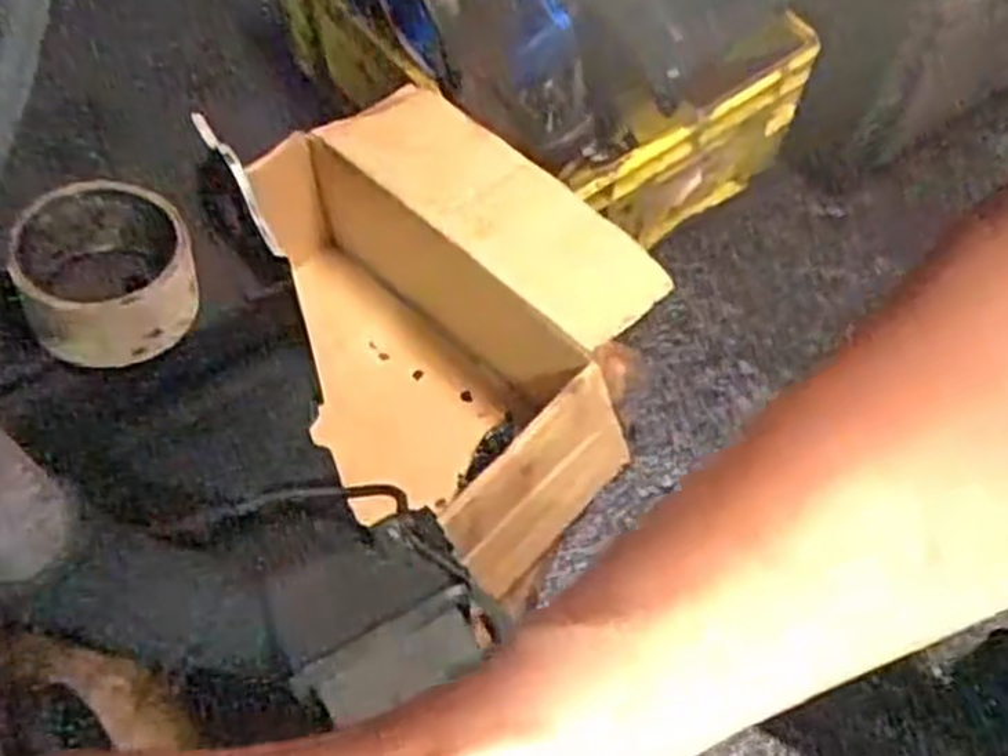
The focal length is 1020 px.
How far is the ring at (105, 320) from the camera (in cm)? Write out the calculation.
Edge pixels: (7, 272), (197, 272)
Actual size ≈ 10.0 cm
Apparent size = 197 - 7 = 190 px
Depth = focal length · actual size / apparent size = 1020 · 10.0 / 190 = 53.7 cm
